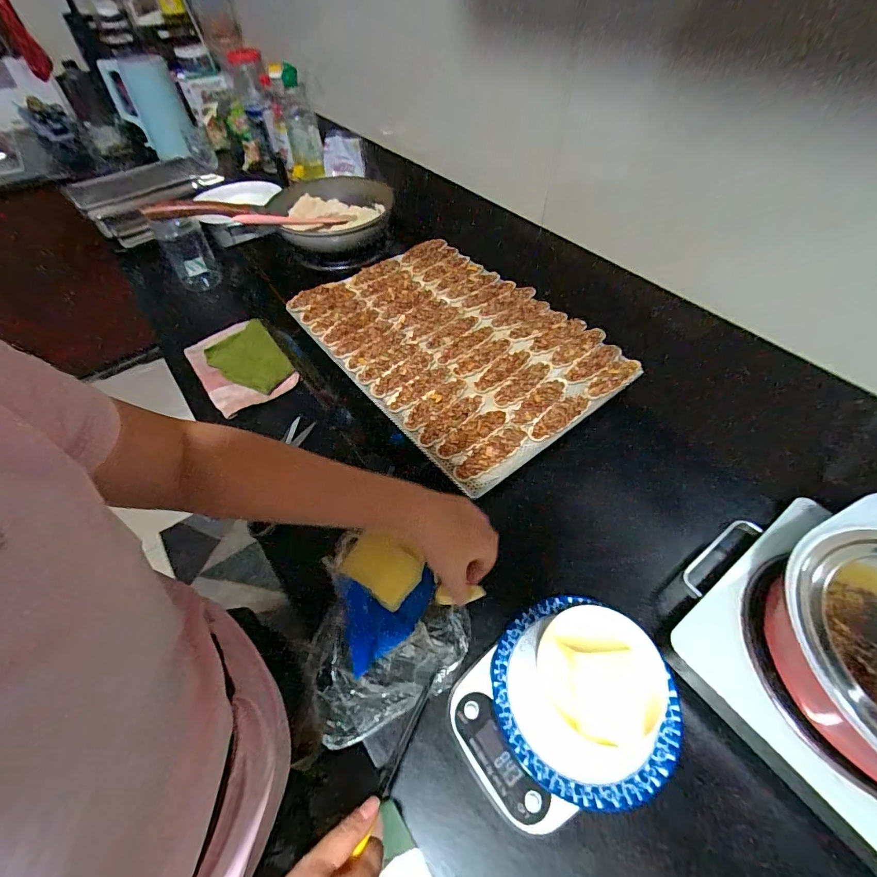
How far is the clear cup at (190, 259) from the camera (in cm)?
97.3
